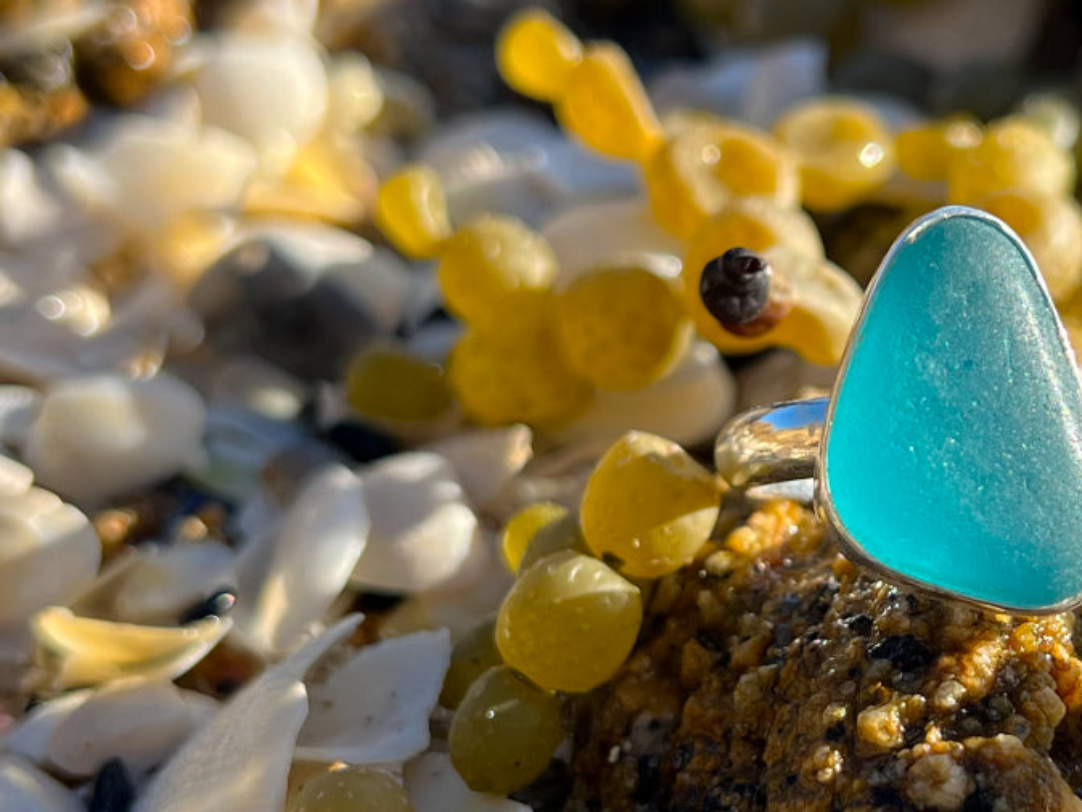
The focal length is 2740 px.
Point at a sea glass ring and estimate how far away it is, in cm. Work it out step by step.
Position in the image: (955, 431)
Opposite edges: (875, 277), (1057, 611)
Size in pixels = sqrt((1057 - 875)**2 + (611 - 277)**2) = 380 px
True size ~ 1.7 cm
Depth = focal length * true size / size in pixels = 2740 * 1.7 / 380 = 12.3 cm
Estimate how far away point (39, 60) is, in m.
0.178
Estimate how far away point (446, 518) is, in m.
0.145
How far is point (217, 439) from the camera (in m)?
0.157
